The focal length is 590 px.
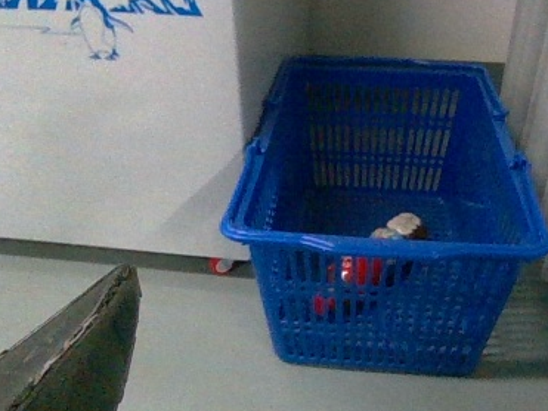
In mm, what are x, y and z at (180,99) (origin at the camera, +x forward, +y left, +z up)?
(725, 113, 130)

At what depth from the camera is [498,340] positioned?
79.9 cm

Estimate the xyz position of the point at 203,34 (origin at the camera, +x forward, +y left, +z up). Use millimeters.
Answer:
(668, 81, 195)

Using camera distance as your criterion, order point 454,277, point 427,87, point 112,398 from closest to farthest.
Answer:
point 112,398
point 454,277
point 427,87

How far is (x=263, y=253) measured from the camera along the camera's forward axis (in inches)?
25.62

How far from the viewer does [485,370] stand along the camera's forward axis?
0.768m

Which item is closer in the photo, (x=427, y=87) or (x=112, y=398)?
(x=112, y=398)

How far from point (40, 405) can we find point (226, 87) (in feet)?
2.134

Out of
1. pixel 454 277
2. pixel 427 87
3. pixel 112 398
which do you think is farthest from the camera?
pixel 427 87

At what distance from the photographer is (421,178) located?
0.996 meters

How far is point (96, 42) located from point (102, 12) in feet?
0.127

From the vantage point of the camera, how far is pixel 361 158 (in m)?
0.992

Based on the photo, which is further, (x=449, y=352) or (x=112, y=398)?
(x=449, y=352)

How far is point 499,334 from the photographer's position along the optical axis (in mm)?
806

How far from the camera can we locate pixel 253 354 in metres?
0.810

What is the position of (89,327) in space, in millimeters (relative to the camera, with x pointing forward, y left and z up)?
(87, 26, -17)

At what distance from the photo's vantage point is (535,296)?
0.851 metres

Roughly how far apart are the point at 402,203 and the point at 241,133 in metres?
0.373

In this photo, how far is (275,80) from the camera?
853 mm

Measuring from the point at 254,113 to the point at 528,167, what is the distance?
350mm

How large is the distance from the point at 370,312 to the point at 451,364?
13.7 cm

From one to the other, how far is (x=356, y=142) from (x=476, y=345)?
15.57 inches
